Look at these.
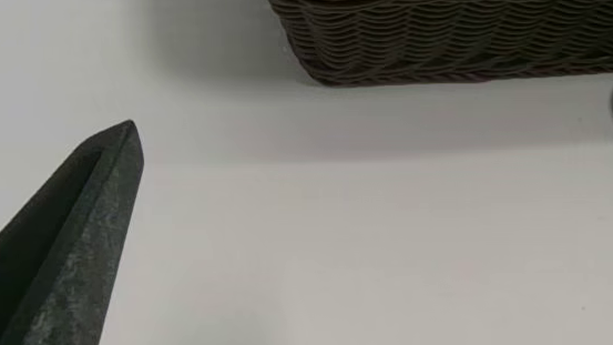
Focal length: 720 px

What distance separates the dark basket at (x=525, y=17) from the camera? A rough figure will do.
13 inches

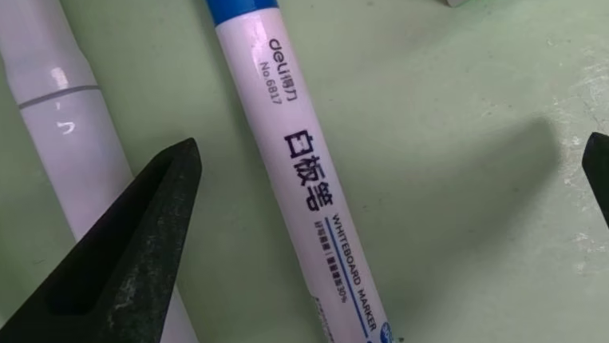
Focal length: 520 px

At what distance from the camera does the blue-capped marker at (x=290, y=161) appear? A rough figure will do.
5 inches

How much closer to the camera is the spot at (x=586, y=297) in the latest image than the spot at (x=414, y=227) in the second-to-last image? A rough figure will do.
7 inches

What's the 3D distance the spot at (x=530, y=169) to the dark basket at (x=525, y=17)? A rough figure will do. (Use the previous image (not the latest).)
3 inches

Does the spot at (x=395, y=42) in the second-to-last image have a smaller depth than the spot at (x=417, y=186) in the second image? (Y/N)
N

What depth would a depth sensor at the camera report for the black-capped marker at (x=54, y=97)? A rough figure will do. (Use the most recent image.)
5 inches

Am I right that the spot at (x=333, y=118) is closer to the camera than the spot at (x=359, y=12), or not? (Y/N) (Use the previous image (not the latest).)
N

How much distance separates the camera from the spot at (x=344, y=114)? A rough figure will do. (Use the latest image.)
5 inches

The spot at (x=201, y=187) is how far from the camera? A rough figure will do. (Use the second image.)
5 inches

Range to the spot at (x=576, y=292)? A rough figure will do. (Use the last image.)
6 inches

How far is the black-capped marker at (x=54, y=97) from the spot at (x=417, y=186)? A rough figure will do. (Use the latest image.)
4 inches

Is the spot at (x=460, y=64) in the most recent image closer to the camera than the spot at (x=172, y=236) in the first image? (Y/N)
Y

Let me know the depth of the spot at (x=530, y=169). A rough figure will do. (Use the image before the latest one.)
14 inches

